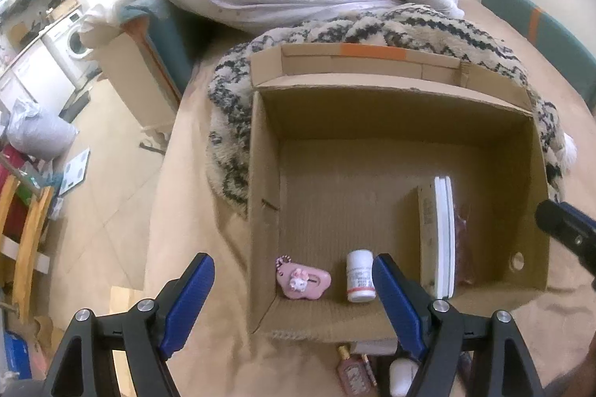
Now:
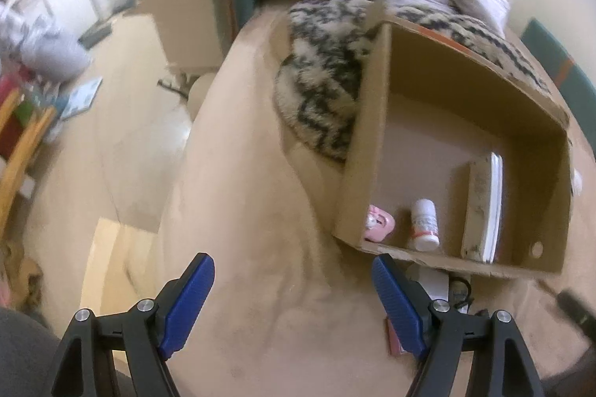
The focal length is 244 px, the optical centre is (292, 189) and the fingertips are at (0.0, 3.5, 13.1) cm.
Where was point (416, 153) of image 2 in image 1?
[348, 199]
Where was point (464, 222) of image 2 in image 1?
[419, 255]
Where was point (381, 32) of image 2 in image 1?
[253, 101]
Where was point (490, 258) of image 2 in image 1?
[448, 293]
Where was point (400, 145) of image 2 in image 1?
[330, 195]
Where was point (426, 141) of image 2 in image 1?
[359, 182]
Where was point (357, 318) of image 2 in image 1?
[308, 368]
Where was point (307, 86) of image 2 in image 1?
[222, 163]
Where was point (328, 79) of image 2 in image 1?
[237, 153]
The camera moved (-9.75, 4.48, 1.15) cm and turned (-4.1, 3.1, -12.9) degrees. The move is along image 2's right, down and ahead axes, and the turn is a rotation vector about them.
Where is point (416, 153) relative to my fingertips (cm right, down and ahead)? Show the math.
Match in image 1: (348, 199)
Lens distortion: too large to triangulate
Estimated depth ≈ 25.1 cm
Right of the camera ≈ 14.2 cm
Down from the camera ≈ -4.2 cm
From the fingertips = (right, down, depth) − fingertips = (14.2, -4.2, 25.1) − (0.0, 3.5, 13.1) = (14.2, -7.7, 12.0) cm
Would the fingertips close on that exact spot? no
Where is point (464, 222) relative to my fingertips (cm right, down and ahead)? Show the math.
Match in image 1: (419, 255)
Lens distortion: too large to triangulate
Estimated depth ≈ 23.9 cm
Right of the camera ≈ 20.6 cm
Down from the camera ≈ 4.0 cm
From the fingertips = (right, down, depth) − fingertips = (20.6, 4.0, 23.9) − (0.0, 3.5, 13.1) = (20.6, 0.5, 10.8) cm
Would the fingertips close on that exact spot? no
